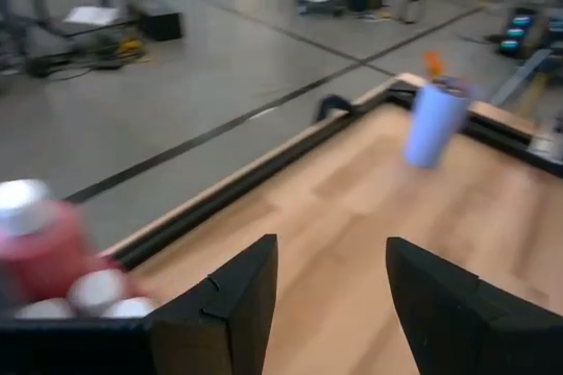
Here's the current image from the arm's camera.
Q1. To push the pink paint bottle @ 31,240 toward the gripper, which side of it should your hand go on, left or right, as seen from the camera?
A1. Left

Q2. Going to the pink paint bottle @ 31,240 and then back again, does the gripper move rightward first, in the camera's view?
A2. No

